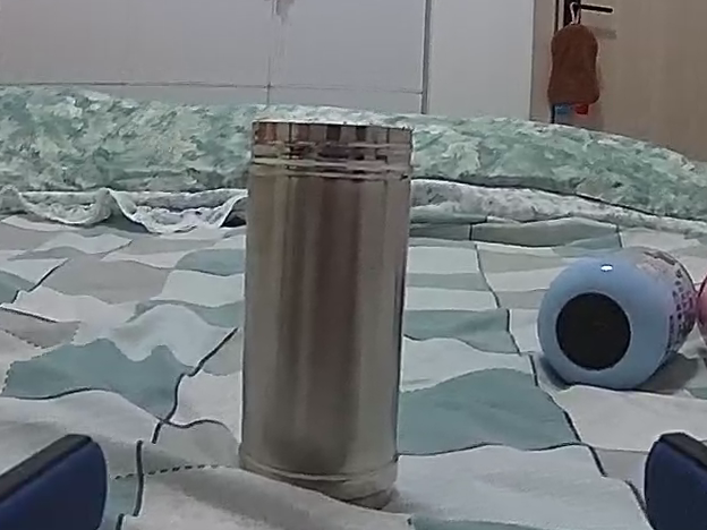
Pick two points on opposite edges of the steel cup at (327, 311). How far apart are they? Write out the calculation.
Real size ≈ 5.9 cm
Endpoints: (243, 307), (403, 315)
Size in the image = √((403 − 243)² + (315 − 307)²) = 160 px
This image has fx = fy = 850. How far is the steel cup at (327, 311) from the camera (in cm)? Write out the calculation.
Depth = focal length × real size / size in the image = 850 × 5.9 / 160 = 31.3 cm
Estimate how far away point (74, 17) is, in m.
2.258
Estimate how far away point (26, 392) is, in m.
0.384
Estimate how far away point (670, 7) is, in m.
2.285
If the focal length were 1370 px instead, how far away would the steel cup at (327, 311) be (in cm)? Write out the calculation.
Depth = focal length × real size / size in the image = 1370 × 5.9 / 160 = 50.5 cm
